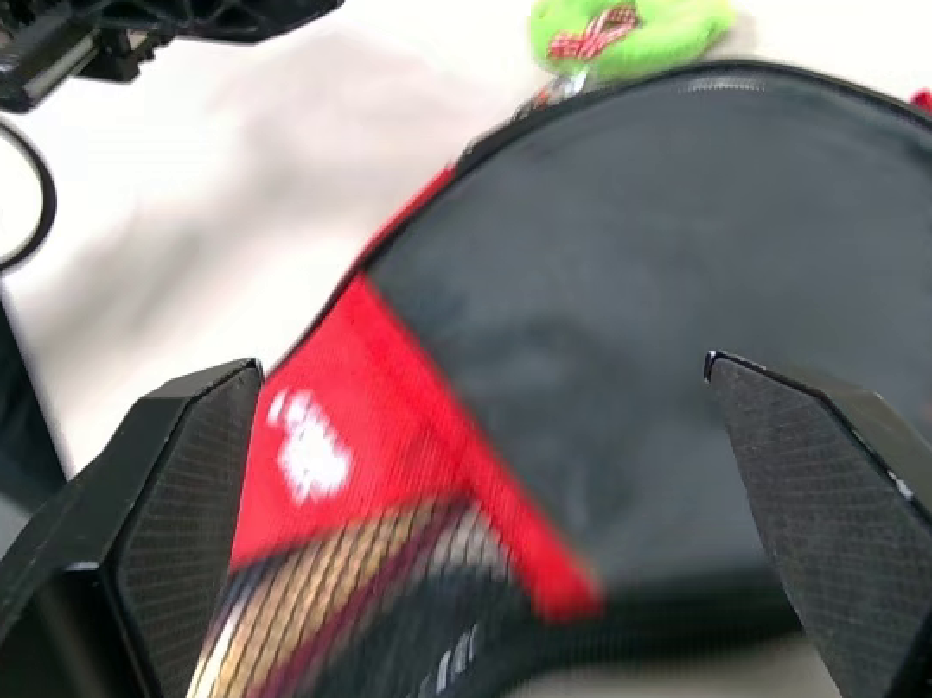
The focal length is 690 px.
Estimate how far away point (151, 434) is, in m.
0.074
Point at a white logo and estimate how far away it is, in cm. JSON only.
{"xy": [313, 458], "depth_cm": 19.1}
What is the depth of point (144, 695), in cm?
6.5
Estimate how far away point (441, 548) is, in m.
0.172
